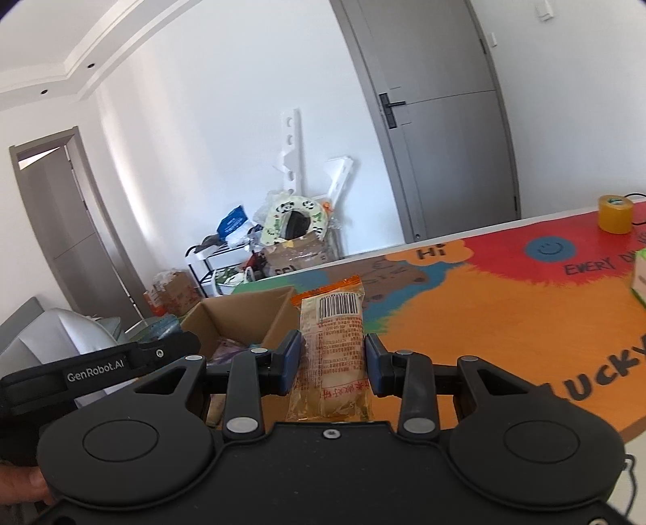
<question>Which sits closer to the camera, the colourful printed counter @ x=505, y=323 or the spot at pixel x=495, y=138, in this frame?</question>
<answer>colourful printed counter @ x=505, y=323</answer>
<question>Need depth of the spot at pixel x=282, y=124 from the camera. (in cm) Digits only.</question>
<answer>176.4</answer>
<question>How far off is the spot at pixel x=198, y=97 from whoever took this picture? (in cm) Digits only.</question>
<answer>174.1</answer>
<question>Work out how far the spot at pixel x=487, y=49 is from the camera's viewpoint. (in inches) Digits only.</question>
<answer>51.2</answer>
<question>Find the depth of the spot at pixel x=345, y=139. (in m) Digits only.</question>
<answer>1.764</answer>
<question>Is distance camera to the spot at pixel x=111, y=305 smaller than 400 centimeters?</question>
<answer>Yes.</answer>
